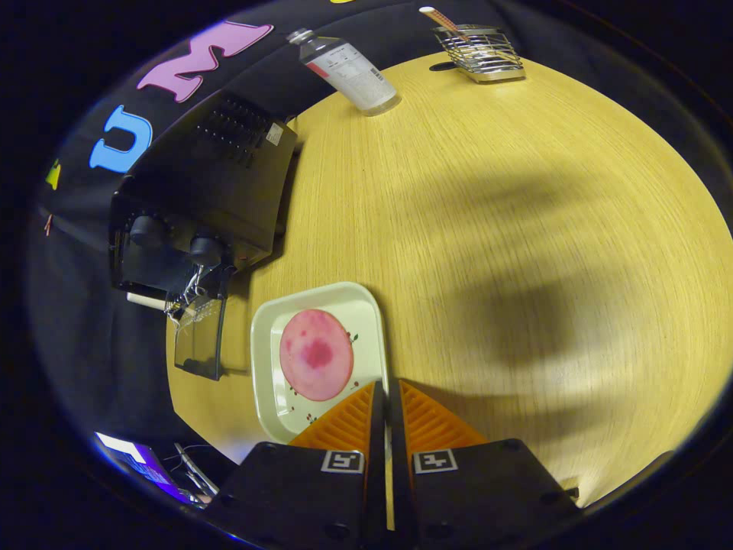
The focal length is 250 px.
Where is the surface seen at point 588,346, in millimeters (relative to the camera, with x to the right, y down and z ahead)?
(120, 44, 91)

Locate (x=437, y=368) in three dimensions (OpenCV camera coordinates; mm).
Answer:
(42, 66, 139)

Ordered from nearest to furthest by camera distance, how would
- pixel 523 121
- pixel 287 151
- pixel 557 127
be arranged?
1. pixel 557 127
2. pixel 523 121
3. pixel 287 151

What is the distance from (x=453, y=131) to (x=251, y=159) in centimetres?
22.1

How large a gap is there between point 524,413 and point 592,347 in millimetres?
58

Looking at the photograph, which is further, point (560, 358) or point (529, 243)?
point (529, 243)

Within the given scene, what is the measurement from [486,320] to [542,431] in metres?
0.089

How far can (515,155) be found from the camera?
0.483ft

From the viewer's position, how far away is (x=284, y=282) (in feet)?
0.835

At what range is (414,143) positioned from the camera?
21.0 centimetres

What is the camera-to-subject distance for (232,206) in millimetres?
213

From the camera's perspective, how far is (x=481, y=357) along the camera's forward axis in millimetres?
126

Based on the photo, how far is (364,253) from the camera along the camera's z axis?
0.201 metres

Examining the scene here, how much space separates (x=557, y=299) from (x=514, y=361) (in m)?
0.048

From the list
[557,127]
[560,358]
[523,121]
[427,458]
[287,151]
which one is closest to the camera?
[427,458]

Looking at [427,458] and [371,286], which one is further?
[371,286]

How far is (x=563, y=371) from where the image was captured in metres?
0.095

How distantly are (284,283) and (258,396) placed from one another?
0.444 ft

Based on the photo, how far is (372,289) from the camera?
0.185m

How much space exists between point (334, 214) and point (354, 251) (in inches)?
2.39

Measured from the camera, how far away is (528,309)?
0.389ft

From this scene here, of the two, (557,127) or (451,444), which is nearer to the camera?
(451,444)

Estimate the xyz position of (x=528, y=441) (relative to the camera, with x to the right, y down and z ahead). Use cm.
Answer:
(9.1, 11.0, 8.9)
